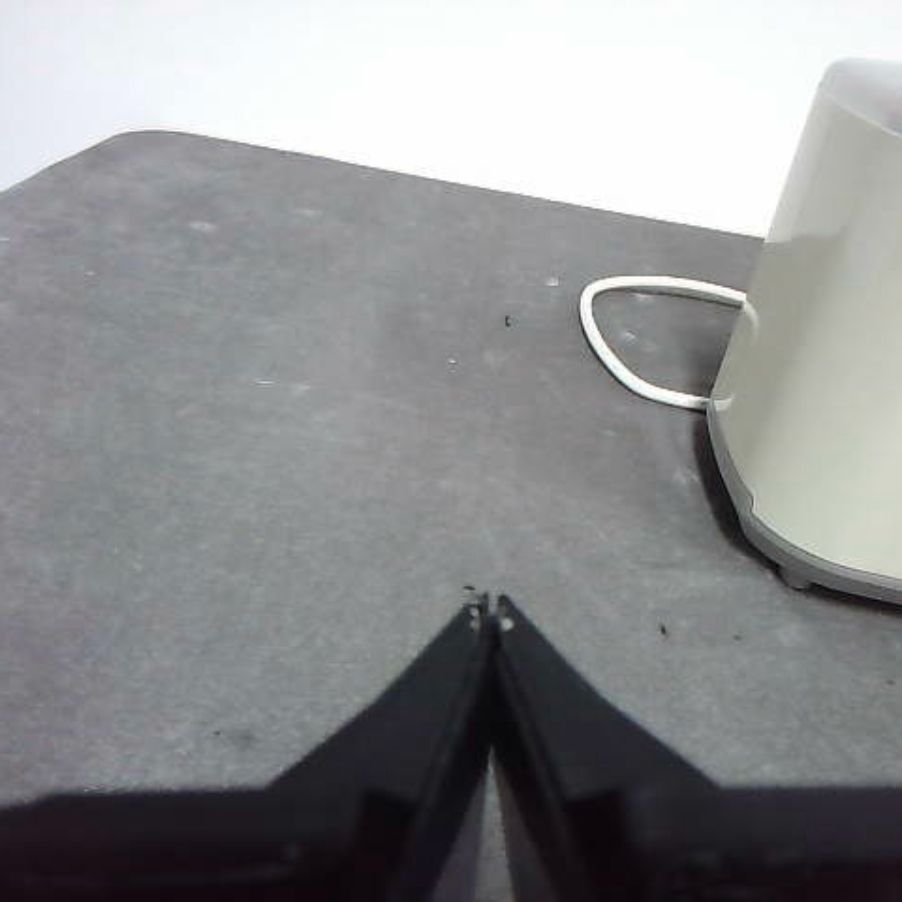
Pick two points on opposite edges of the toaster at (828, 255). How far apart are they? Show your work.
Real size ≈ 20.2 cm
Opposite edges: (828, 70), (828, 587)
Size in the image = 587 - 70 = 517 px
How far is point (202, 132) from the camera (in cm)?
74.6
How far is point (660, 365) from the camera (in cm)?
50.6
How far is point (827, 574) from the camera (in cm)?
32.8
